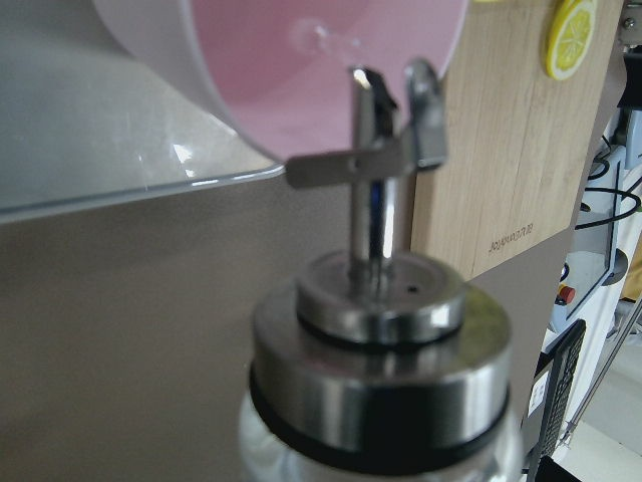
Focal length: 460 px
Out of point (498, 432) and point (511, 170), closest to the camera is point (498, 432).
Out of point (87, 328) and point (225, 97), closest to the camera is point (225, 97).
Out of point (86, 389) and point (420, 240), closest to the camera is point (86, 389).
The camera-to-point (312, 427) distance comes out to 10.4 cm.
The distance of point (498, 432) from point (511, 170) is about 29.7 cm.
